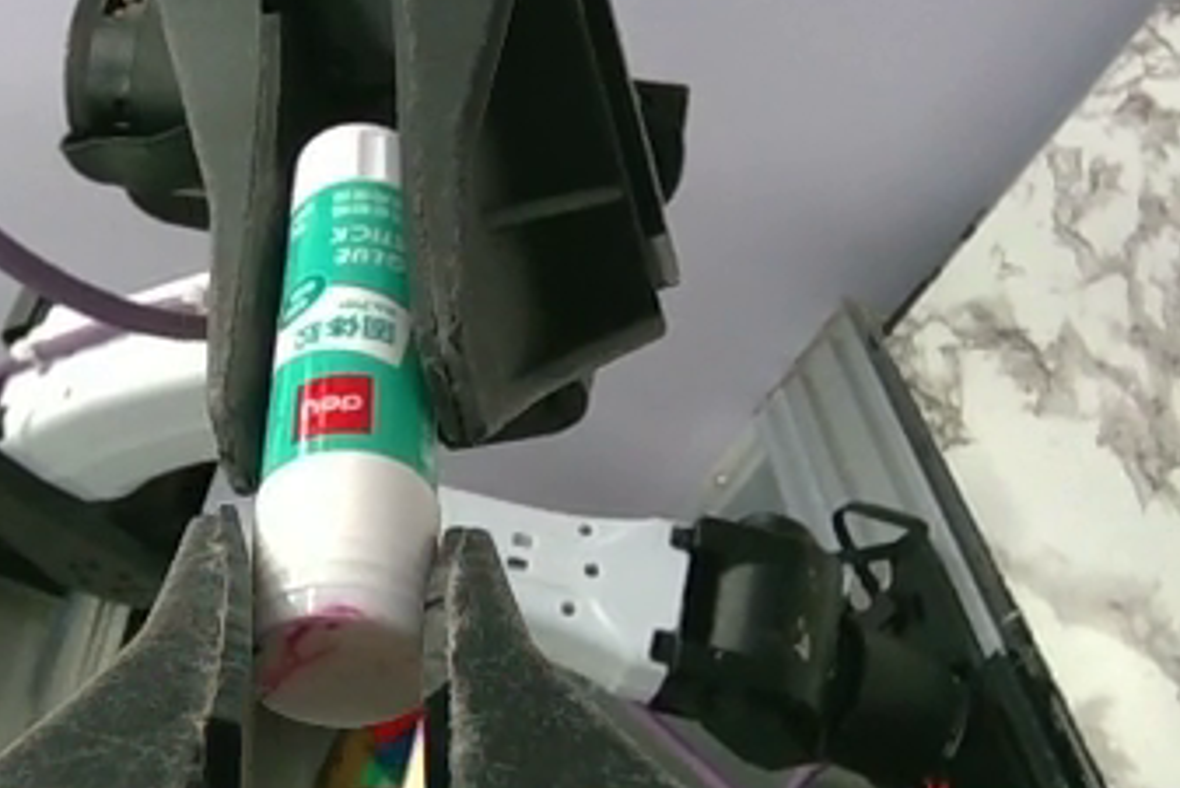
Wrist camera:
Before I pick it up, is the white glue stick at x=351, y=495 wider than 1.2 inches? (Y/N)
N.
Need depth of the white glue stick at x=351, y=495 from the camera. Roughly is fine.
It's roughly 14 centimetres from the lens.
